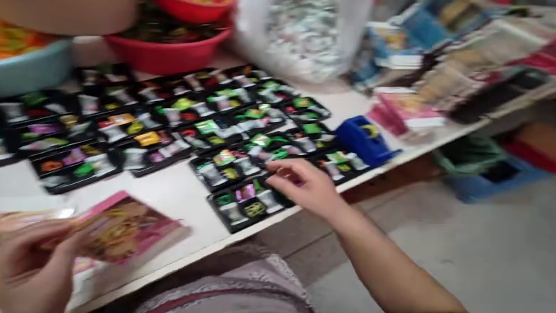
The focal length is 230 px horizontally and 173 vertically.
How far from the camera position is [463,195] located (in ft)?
4.723

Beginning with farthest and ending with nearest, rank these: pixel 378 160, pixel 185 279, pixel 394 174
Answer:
pixel 394 174 > pixel 378 160 > pixel 185 279

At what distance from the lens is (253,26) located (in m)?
0.557

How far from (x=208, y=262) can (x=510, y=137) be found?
6.186 feet

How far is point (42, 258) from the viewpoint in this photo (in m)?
0.197

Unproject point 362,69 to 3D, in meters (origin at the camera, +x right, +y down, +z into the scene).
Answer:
(0.227, -0.312, 0.680)

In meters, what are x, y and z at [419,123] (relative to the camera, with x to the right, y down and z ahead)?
(0.332, -0.102, 0.588)

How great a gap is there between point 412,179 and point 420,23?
2.168 feet

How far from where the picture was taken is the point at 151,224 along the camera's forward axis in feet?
0.911

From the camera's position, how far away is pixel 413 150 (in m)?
0.608

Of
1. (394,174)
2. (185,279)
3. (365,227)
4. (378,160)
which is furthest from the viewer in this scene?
(394,174)

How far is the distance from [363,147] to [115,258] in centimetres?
50.8

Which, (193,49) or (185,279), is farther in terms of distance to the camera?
(193,49)

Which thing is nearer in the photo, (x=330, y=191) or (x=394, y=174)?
(x=330, y=191)

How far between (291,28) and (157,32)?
326 mm

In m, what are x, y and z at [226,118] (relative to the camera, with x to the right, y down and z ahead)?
(-0.118, -0.111, 0.515)

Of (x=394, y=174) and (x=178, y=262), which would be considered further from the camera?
(x=394, y=174)

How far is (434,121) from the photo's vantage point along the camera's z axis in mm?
605

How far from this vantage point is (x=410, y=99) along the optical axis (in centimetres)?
62.9

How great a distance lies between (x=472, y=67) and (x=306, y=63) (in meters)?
0.378

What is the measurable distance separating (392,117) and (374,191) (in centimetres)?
63.2

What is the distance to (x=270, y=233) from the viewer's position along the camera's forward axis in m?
1.012

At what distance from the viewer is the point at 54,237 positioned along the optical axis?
0.200 meters
